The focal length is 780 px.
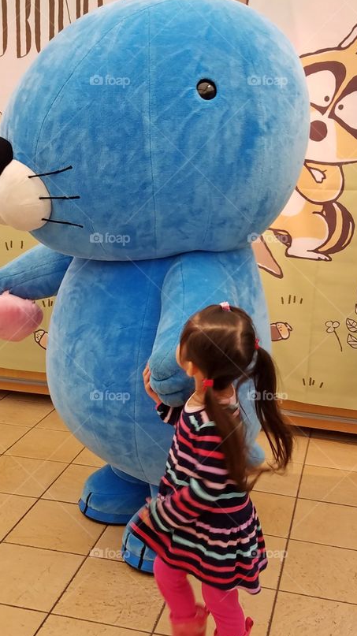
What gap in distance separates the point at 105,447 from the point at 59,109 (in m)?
0.99

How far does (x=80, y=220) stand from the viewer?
209 centimetres

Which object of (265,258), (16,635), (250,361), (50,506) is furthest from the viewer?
(265,258)

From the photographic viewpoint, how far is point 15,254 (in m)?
3.81

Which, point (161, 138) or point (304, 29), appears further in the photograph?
point (304, 29)

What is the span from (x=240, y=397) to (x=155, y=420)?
253mm

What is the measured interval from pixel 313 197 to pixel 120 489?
1.48m

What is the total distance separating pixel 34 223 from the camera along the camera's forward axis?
2114 mm

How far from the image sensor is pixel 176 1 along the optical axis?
2109 millimetres

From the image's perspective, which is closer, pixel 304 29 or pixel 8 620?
pixel 8 620

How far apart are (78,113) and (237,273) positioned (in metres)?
0.63

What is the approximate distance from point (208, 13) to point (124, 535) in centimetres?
165

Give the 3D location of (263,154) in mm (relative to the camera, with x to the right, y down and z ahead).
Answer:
(220, -424, 2059)

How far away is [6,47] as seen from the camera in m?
3.53

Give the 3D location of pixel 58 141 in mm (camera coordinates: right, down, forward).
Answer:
(-306, -450, 2014)

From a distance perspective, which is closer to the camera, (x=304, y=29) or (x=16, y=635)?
(x=16, y=635)

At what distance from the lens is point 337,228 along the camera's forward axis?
3.36 m

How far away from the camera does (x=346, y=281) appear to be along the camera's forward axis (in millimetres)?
3409

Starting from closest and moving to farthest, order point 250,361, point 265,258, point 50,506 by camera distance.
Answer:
1. point 250,361
2. point 50,506
3. point 265,258

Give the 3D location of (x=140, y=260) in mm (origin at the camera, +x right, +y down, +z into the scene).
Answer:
(-108, -163, 2241)

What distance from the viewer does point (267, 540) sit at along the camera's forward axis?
9.08 ft

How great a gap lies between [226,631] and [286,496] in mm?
1109

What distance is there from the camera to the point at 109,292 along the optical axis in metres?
2.27
